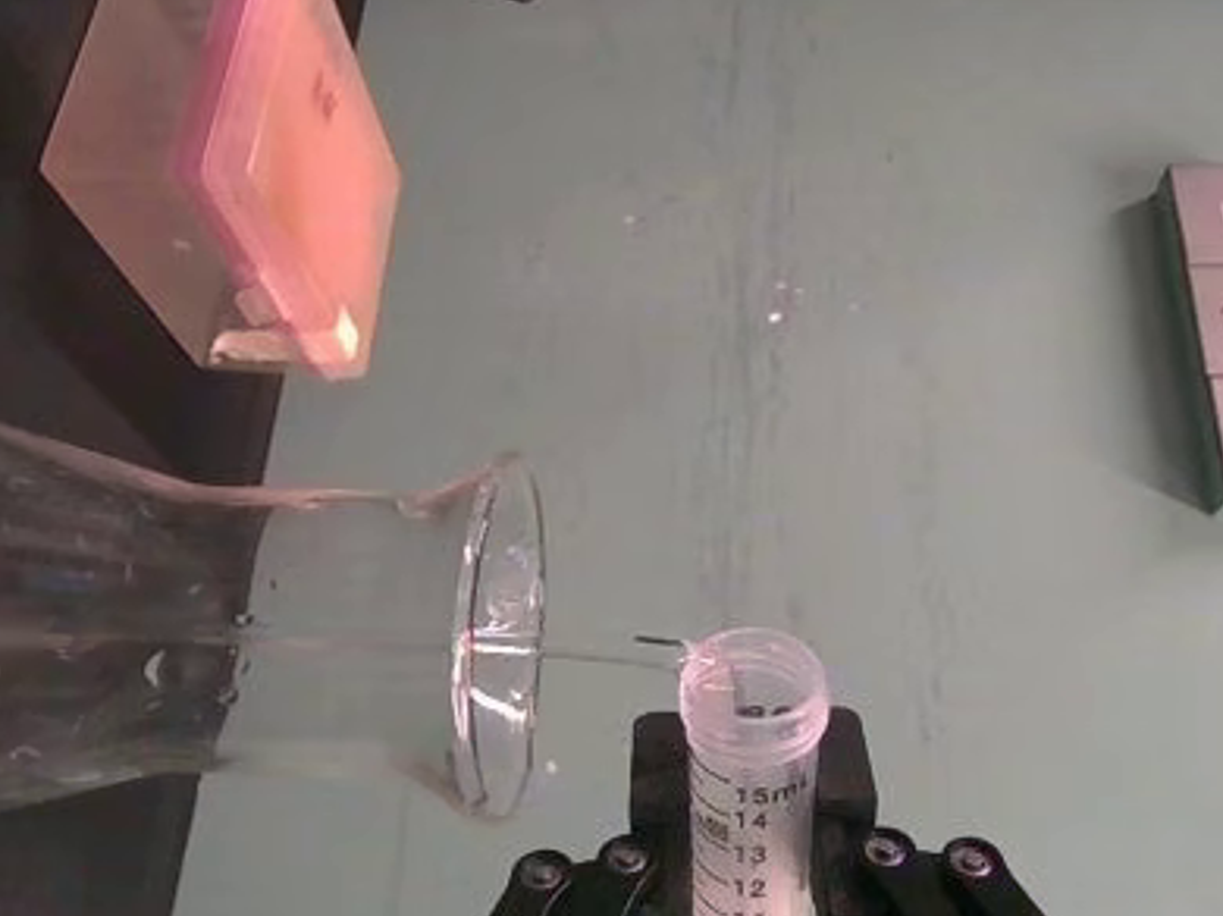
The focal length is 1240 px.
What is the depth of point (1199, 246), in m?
0.851
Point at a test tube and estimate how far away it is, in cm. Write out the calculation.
Location: (751, 766)
Edge pixels: (691, 812), (813, 812)
Apparent size = 813 − 691 = 122 px
Physical size ≈ 1.4 cm
Distance from the camera = focal length × physical size ÷ apparent size = 1240 × 1.4 ÷ 122 = 14.2 cm
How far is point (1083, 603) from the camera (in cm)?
77.4
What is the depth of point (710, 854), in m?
0.146
